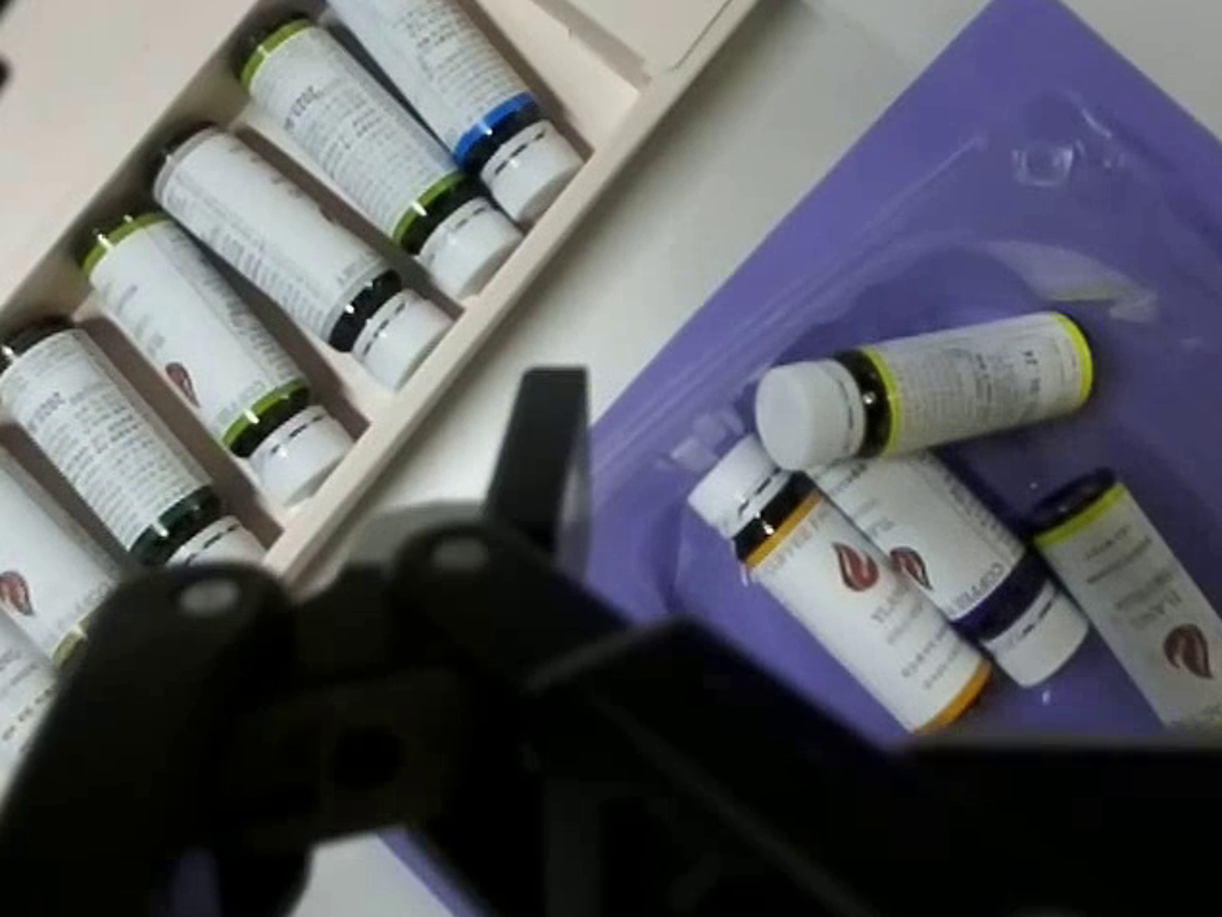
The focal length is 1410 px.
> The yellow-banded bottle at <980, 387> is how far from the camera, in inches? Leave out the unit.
11.9
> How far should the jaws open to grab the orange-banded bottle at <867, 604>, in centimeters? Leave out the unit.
2.3
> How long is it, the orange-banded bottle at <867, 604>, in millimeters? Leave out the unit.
76
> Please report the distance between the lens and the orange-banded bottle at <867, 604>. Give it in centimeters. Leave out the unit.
31.0
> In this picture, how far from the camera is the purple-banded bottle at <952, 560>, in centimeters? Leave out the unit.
31.1
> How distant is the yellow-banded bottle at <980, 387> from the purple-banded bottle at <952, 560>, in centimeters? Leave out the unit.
4.0
